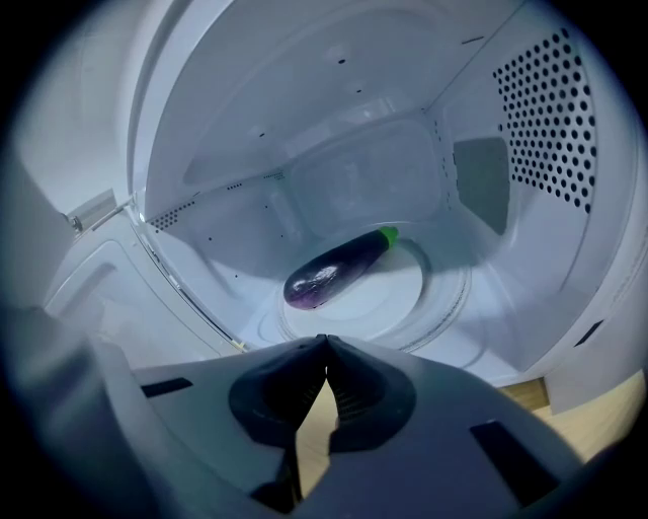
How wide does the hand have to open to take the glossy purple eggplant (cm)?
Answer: Best guess: 4.4 cm.
